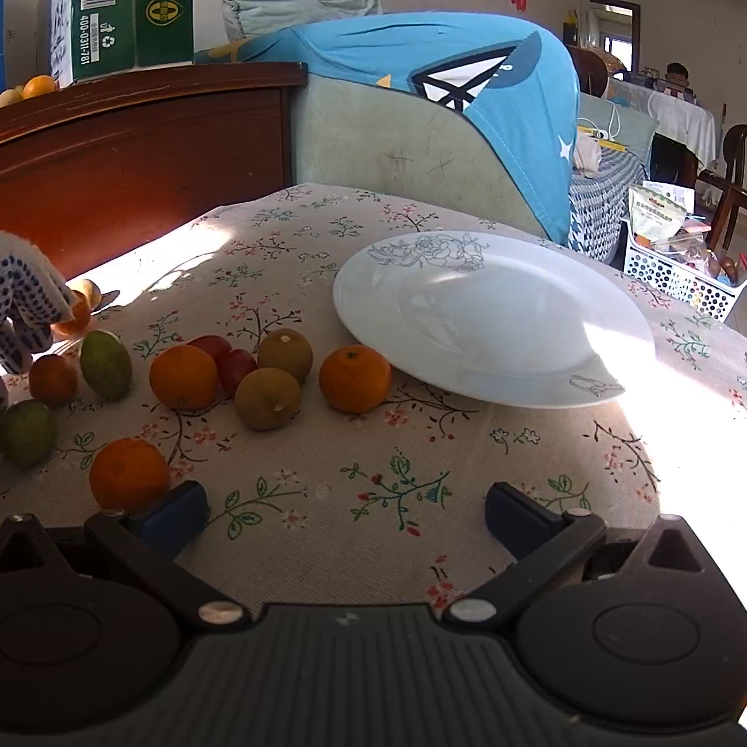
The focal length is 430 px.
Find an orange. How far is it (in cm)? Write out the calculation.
Location: (356, 374)
Edges: (319, 379), (391, 379)
Span in the image = 391 - 319 = 72 px
True span ≈ 3.2 cm
Distance = focal length · true span / span in the image = 430 · 3.2 / 72 = 19.1 cm
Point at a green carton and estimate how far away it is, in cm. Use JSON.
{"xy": [151, 42], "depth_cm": 25.1}
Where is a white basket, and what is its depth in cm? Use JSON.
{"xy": [646, 265], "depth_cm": 94.2}
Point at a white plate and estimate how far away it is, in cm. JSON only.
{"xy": [487, 317], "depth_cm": 25.0}
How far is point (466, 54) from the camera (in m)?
0.30
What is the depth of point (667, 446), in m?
0.17
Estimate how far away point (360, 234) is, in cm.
35.9
